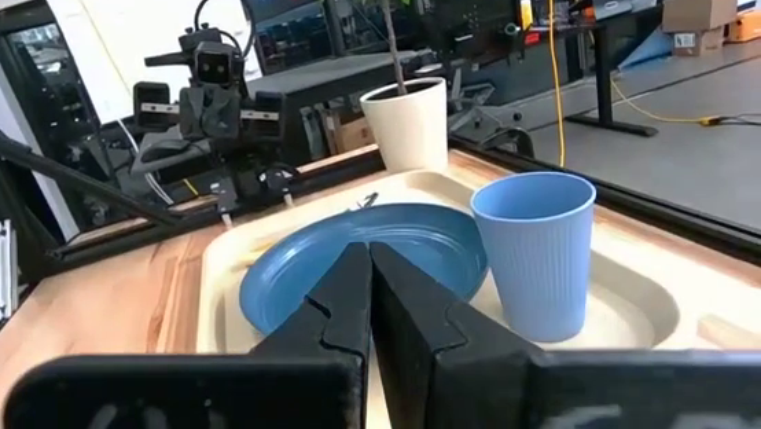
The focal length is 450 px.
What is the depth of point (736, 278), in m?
0.33
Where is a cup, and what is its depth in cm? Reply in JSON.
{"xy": [541, 259], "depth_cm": 28.6}
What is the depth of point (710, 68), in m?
3.72
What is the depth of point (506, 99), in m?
3.99
